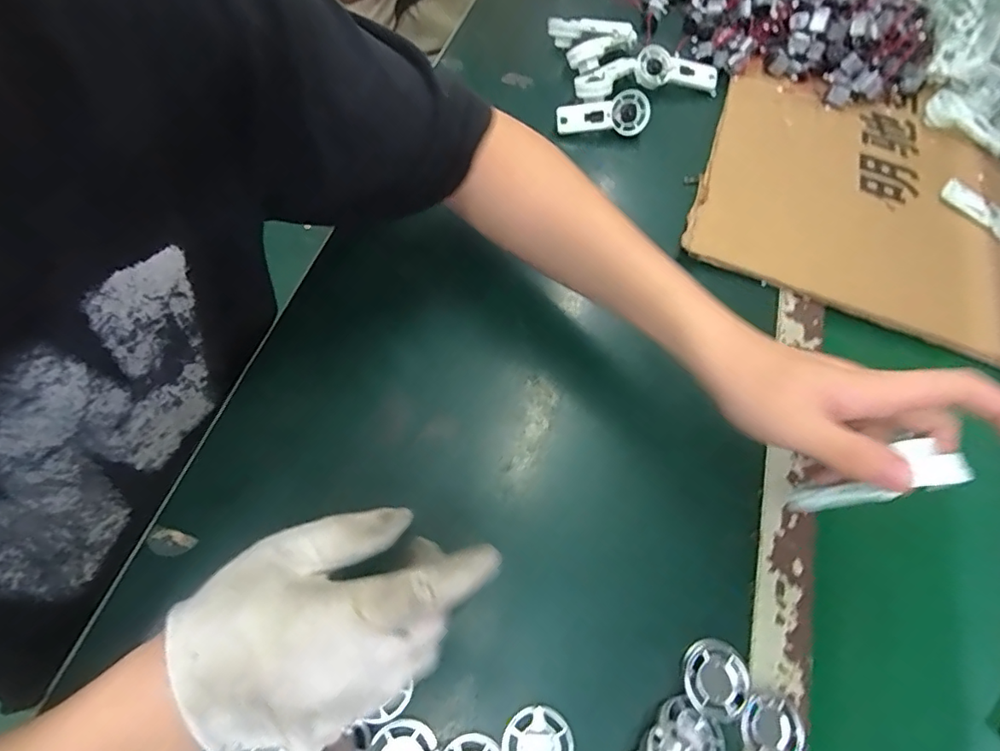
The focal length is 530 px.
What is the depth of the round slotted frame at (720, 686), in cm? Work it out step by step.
Opposite edges: (715, 638), (716, 720)
Actual size ≈ 5.1 cm
Apparent size = √((716 − 715)² + (720 − 638)²) = 82 px
Depth = focal length × actual size ÷ apparent size = 530 × 5.1 ÷ 82 = 33.0 cm
